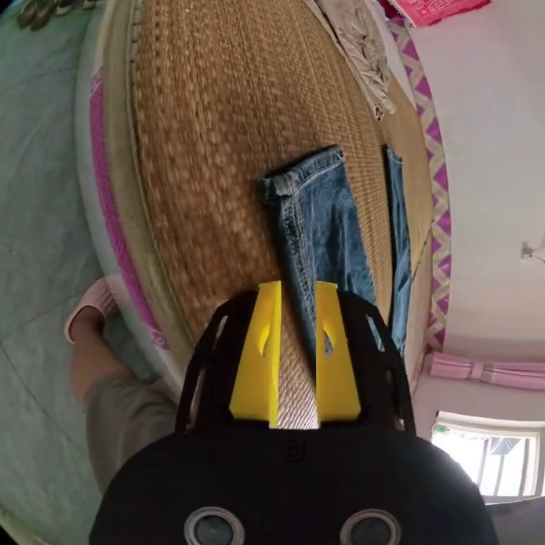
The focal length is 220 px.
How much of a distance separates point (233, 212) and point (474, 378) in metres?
3.048

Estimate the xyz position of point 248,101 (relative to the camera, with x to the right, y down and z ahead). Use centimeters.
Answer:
(-2.9, -17.5, 19.0)

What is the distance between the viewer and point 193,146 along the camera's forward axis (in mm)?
155

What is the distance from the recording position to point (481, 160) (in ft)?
4.298

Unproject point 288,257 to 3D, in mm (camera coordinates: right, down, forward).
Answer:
(16, -15, 217)

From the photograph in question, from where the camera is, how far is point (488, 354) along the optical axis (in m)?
1.789

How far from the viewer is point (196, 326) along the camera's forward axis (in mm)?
164

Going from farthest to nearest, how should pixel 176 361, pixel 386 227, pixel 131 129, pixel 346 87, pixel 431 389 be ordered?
pixel 431 389, pixel 386 227, pixel 346 87, pixel 176 361, pixel 131 129

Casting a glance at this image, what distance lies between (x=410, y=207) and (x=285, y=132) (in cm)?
82.2

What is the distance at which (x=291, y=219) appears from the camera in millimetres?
210

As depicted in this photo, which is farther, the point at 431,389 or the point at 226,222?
the point at 431,389

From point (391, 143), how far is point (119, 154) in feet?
2.542

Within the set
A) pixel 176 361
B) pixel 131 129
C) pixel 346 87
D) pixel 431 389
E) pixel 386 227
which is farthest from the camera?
pixel 431 389

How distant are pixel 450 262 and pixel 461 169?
0.984 metres

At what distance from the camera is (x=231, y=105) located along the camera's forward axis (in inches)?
6.93

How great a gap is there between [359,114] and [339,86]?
91 mm

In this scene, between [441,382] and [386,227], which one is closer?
[386,227]

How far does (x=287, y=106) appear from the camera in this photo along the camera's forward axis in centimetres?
23.2

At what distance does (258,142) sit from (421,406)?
278.6 centimetres

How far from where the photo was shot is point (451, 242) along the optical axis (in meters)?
1.813

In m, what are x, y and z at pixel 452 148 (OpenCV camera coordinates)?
(1.657, -1.216, 1.457)

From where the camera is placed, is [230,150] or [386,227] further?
[386,227]

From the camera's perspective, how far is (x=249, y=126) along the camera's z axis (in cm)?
19.4
